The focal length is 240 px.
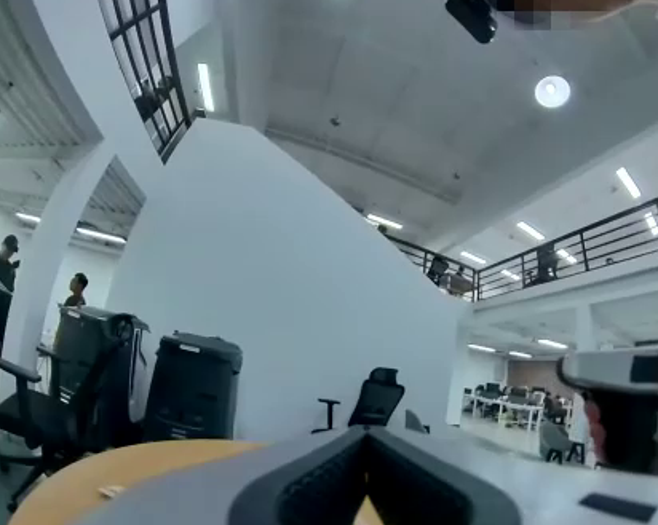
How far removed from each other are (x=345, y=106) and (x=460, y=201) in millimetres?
3768

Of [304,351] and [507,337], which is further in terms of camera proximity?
[507,337]

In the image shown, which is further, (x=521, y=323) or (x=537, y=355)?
(x=537, y=355)

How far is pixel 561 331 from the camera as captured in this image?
148.17 inches

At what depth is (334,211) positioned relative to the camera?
2.808m

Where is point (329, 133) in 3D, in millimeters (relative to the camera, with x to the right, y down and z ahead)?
(-43, -3079, 5598)

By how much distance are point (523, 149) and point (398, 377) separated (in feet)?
17.512

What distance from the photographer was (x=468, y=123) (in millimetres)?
4249

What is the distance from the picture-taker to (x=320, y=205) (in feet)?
9.154

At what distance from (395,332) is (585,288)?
2.889 m

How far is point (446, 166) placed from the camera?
5396mm

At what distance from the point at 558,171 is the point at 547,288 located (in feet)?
8.102

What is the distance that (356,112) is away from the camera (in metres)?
4.928

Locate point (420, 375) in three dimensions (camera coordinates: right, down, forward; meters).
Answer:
(1.006, 1.249, 2.336)

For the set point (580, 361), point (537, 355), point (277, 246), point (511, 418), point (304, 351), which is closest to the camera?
point (580, 361)

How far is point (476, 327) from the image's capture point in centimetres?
449.0

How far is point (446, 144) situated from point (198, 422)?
6179 mm

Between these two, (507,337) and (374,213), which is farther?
(374,213)

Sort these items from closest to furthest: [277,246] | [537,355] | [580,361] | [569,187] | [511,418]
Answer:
1. [580,361]
2. [277,246]
3. [569,187]
4. [511,418]
5. [537,355]

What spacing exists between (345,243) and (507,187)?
175.60 inches

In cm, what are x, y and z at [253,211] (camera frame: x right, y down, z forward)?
(-80.0, -54.7, 257.8)

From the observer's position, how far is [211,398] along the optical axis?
4.353 feet

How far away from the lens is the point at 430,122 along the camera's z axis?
4.583m
